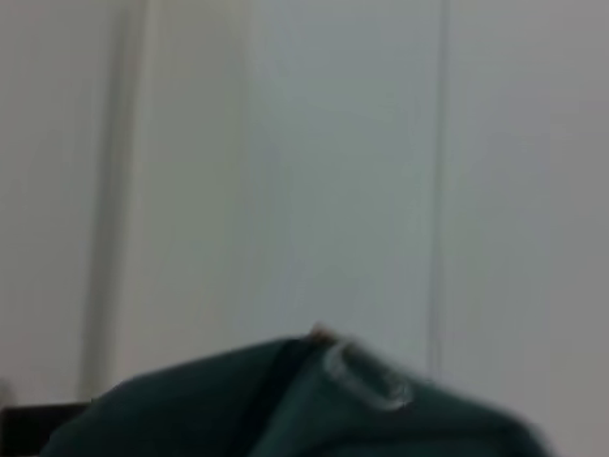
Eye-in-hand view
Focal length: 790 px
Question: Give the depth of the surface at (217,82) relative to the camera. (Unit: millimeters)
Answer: It's roughly 1109 mm from the lens.

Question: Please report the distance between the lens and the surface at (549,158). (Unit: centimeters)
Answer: It's roughly 65.2 cm from the lens.

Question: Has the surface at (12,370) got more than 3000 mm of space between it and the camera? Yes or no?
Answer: no

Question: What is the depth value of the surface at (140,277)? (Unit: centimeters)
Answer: I'd estimate 125.2 cm.

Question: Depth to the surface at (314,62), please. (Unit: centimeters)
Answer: Around 92.6 cm.

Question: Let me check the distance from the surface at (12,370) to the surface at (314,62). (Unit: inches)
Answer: My estimate is 28.2 in.

